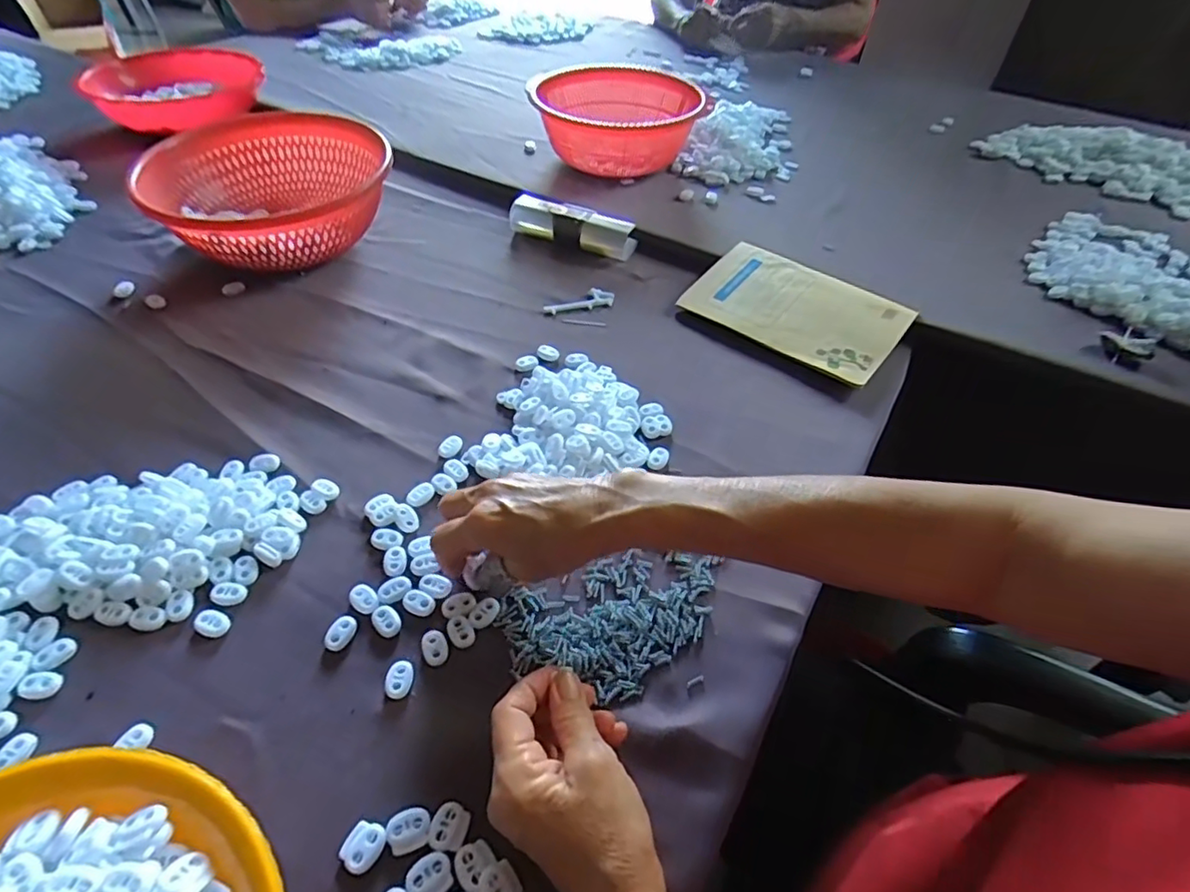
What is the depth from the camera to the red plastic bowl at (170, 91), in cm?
94.4
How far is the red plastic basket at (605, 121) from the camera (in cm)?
83.2
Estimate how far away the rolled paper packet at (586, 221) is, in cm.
72.4
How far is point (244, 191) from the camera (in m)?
0.630
